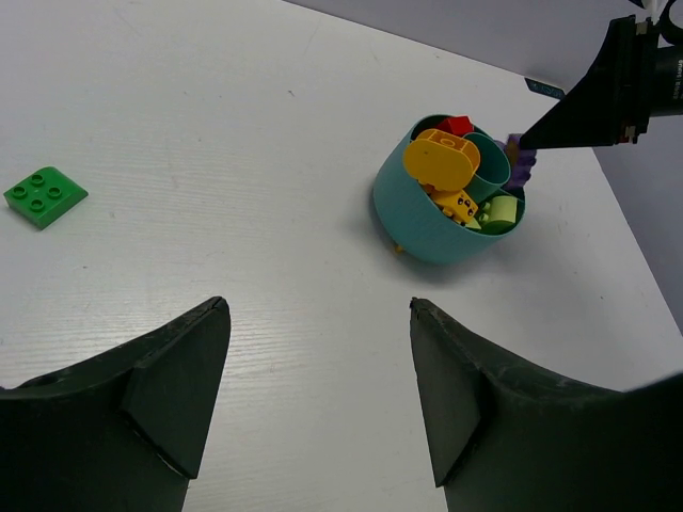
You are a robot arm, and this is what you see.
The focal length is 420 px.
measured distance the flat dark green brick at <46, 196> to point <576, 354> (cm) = 59.1
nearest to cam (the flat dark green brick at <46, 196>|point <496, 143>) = flat dark green brick at <46, 196>
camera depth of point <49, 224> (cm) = 33.5
